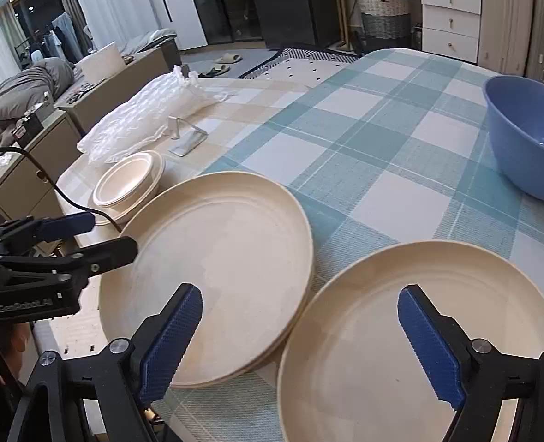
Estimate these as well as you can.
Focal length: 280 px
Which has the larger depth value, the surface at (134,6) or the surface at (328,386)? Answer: the surface at (134,6)
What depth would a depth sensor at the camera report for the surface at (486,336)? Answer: 14.7 centimeters
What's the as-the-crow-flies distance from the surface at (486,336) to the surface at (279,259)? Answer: 17.9 centimeters
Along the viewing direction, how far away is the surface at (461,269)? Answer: 18.2 centimeters
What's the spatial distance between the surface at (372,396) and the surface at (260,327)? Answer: 9.6 centimeters
